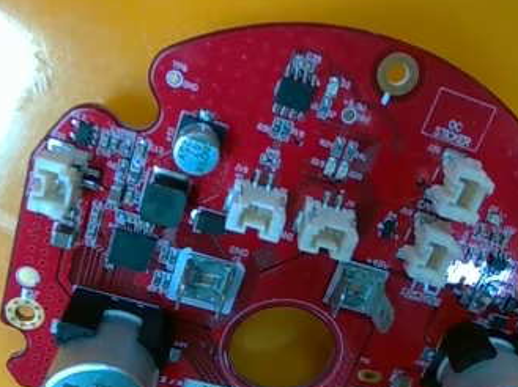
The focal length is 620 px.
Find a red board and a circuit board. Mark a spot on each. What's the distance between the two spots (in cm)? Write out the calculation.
Red board: at (394, 154), depth: about 9.2 cm
Circuit board: at (342, 206), depth: about 9.5 cm
Difference in the image plane: about 1.1 cm
Depth difference = 9.5 - 9.2 = 0.3 cm
Straight-line distance = sqrt(difference in the image plane^2 + depth difference^2) = sqrt(1.1^2 + 0.3^2) = 1.1 cm
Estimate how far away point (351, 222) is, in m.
0.091
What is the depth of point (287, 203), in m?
0.094
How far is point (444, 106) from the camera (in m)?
0.090
